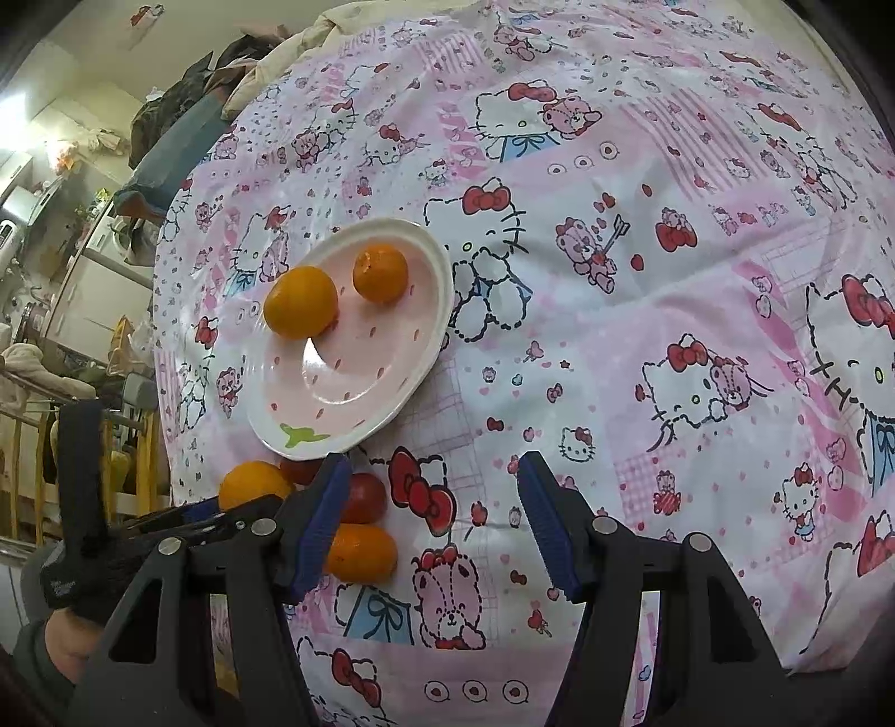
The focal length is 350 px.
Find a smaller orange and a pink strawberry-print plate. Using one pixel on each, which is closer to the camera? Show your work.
Smaller orange: pixel (380, 273), depth ≈ 23.0 cm
Pink strawberry-print plate: pixel (318, 395), depth ≈ 25.4 cm
Depths: 23.0 < 25.4
Answer: smaller orange
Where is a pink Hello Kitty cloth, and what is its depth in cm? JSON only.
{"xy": [657, 203], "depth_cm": 17.0}
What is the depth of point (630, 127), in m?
0.176
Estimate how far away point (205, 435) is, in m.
0.283
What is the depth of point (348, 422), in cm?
22.3
